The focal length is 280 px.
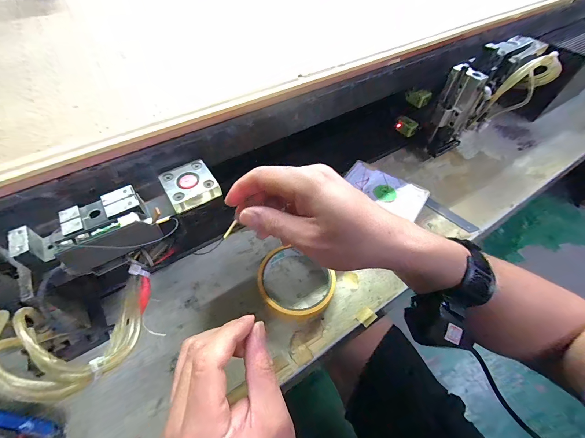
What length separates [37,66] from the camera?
0.297 meters

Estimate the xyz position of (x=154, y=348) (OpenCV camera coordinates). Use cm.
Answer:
(-14.4, 13.6, 28.8)

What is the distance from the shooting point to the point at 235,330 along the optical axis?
19.9 centimetres

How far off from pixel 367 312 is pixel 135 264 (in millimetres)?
241

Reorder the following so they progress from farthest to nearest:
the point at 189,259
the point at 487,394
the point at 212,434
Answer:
the point at 487,394, the point at 189,259, the point at 212,434

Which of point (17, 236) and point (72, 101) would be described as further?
point (72, 101)

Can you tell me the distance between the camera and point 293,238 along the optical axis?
0.699 feet

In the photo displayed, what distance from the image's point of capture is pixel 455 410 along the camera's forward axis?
506 mm

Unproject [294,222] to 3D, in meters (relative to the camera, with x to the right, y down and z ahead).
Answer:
(0.002, 0.003, 0.213)

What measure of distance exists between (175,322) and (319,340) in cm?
16.0

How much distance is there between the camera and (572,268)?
3.496ft

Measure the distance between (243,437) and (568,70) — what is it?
734mm

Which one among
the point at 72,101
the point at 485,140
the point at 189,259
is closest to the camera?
the point at 72,101

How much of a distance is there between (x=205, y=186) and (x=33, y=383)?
0.509 ft

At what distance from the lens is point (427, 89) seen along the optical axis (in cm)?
39.1

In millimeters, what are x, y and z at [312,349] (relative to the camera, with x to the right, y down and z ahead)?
(21, 139, 292)

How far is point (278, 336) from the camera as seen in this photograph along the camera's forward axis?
0.298 meters

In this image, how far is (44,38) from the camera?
13.68 inches

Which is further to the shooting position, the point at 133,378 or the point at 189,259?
the point at 189,259

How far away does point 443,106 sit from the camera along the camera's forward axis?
394 mm

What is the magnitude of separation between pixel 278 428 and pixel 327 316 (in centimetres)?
14.1

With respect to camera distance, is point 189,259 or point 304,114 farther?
point 189,259

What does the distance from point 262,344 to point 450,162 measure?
0.442 metres
